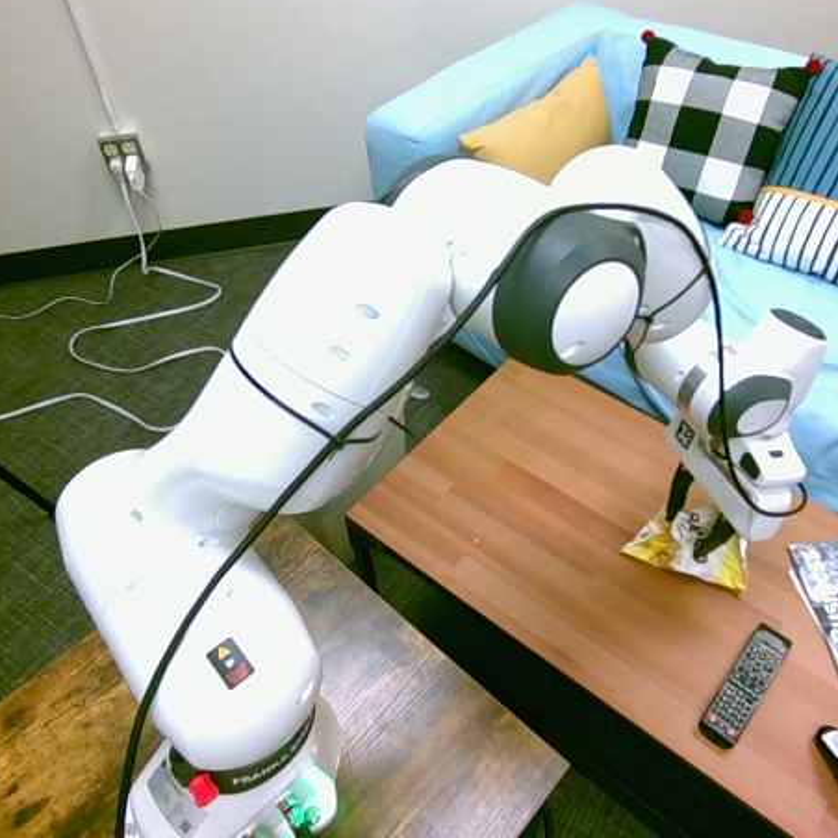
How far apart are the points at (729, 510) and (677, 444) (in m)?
0.12
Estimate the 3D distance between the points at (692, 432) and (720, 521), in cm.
11.9
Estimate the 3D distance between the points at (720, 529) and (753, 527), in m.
0.07
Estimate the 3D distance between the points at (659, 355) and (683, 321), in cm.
22.0
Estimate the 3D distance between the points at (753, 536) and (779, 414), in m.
0.16
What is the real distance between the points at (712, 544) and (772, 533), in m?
0.09
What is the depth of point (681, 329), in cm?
59.5
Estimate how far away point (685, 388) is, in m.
0.78
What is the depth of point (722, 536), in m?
0.91
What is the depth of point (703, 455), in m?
0.93
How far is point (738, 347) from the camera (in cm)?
76.9
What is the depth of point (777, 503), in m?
0.83
